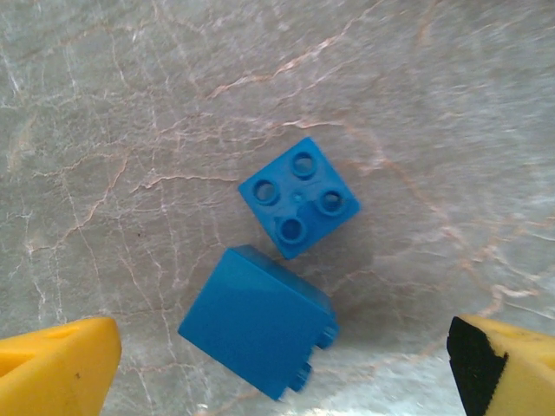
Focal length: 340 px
Relative to the blue lego seen at (297, 197), is the smooth-sided blue plastic brick seen at (257, 318) up or down in the image? Answer: Down.
Given a 10 mm finger opening, is the blue lego seen at (297, 197) too wide? Return a boolean. Answer: True
